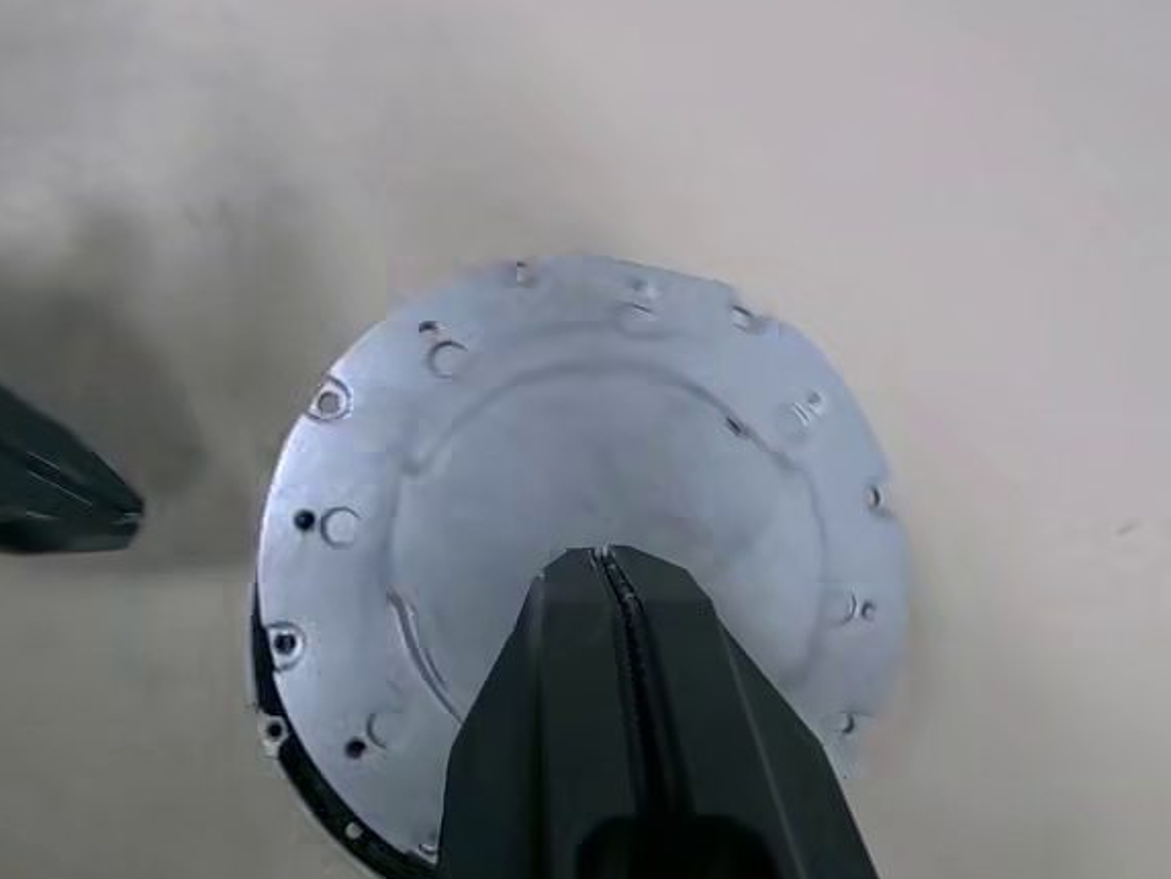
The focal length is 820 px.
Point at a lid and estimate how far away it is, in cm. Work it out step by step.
Pixel: (579, 526)
Endpoints: (257, 610), (885, 468)
Span in pixels = √((885 - 257)² + (610 - 468)²) = 644 px
Real span ≈ 8.6 cm
Distance = focal length × real span / span in pixels = 820 × 8.6 / 644 = 11.0 cm
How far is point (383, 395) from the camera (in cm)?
10.8
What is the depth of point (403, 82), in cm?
21.7
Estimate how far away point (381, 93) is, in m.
0.214
